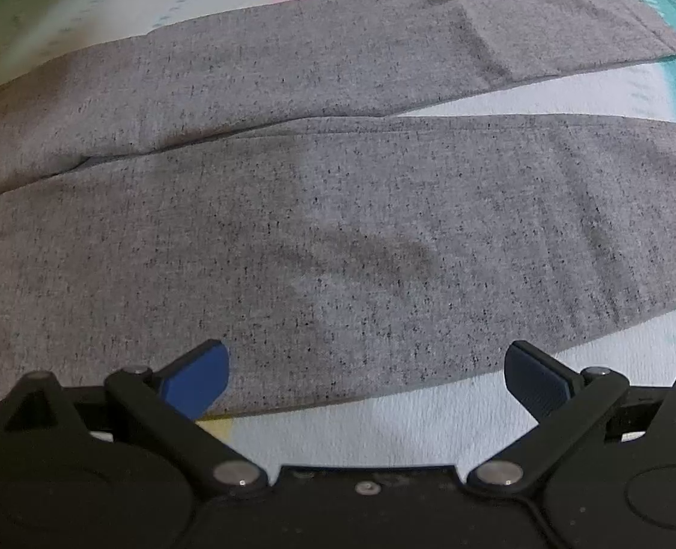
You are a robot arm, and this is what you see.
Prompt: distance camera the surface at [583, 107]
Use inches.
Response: That's 13 in.

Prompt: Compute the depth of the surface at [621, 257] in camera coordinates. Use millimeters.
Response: The depth is 266 mm.

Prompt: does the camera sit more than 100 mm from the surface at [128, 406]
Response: nope

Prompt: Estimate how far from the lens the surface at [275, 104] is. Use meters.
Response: Roughly 0.34 m from the viewpoint.

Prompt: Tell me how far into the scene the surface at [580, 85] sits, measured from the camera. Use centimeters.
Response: About 35 cm from the camera.

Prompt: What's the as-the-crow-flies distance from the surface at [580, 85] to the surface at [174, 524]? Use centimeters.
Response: Approximately 44 cm.

